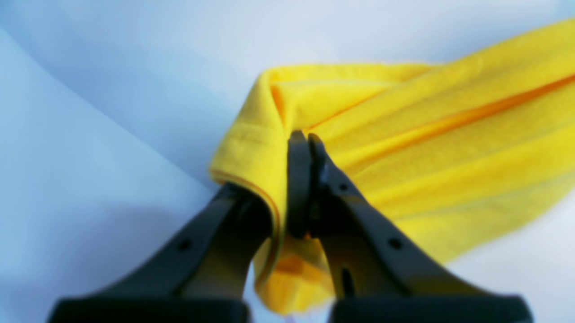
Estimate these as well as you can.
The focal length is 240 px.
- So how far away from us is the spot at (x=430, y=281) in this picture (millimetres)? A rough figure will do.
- roughly 52 millimetres
